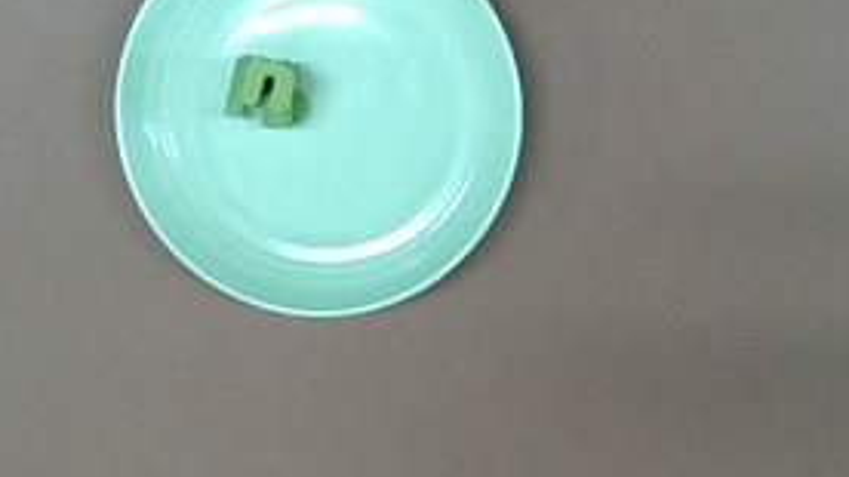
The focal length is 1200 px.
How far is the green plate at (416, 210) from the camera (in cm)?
59.0
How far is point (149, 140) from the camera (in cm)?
59.7
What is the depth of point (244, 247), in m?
0.606
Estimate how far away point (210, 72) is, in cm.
60.2
